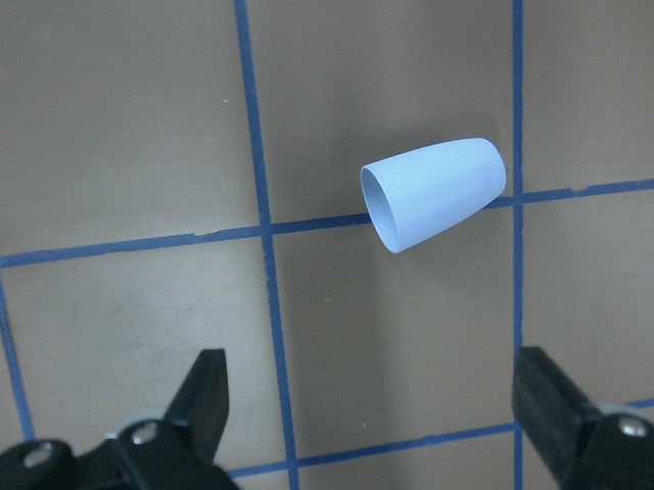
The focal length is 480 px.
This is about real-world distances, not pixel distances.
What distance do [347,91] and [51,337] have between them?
0.347 m

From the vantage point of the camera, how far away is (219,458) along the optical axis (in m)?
0.472

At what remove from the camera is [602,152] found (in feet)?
1.502

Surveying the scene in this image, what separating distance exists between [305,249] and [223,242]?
0.244 feet

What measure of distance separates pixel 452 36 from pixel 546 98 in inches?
4.17

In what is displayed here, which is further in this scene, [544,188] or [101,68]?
[544,188]

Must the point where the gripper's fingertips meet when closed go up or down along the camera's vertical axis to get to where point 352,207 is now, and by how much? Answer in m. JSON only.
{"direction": "up", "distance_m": 0.072}

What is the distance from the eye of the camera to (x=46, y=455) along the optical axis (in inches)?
3.62

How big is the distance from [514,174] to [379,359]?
0.221 m

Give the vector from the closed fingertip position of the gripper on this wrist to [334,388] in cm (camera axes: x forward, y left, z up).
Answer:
(31.3, 1.2, -10.5)

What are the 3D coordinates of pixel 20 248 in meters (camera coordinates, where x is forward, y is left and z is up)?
(0.415, 0.274, -0.004)

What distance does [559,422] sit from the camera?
0.371 ft

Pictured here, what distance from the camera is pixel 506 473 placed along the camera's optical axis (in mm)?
514

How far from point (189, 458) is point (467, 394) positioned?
448mm

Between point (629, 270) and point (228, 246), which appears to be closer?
point (228, 246)

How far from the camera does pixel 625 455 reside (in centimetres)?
9.0

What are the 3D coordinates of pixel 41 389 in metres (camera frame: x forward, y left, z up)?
(0.439, 0.271, -0.135)

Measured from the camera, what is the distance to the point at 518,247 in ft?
1.531

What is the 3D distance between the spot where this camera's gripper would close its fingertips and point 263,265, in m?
0.294

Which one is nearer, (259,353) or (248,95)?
(248,95)

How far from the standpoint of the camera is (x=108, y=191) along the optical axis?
414 mm

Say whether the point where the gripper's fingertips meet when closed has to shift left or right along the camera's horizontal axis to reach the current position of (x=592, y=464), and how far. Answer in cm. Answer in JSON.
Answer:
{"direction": "right", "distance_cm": 3.4}

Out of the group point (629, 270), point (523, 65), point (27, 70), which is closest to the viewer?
point (27, 70)

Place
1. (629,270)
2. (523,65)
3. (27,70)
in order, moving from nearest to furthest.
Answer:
(27,70)
(523,65)
(629,270)

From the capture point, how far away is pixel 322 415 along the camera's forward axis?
1.563 ft

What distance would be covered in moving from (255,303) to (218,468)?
1.217ft

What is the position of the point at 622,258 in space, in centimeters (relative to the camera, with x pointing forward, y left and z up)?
(48.1, -29.0, -1.6)
